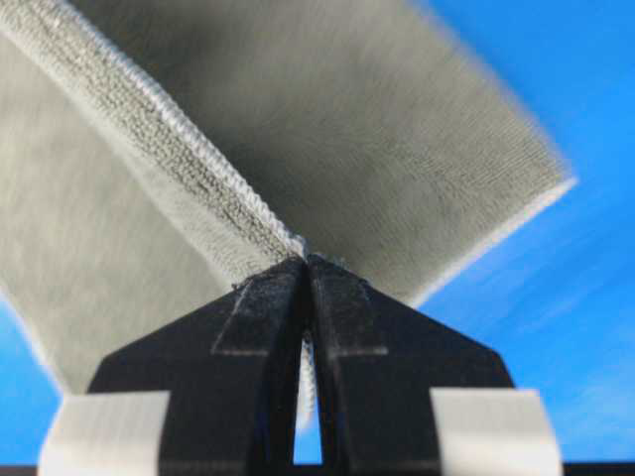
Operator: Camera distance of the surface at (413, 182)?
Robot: About 26.0 cm from the camera.
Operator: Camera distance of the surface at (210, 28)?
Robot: About 26.4 cm from the camera.
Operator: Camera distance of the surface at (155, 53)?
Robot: About 26.6 cm from the camera.
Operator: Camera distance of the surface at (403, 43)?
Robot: About 25.7 cm from the camera.
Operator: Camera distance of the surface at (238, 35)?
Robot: About 26.4 cm from the camera.
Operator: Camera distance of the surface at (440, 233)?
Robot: About 26.0 cm from the camera.
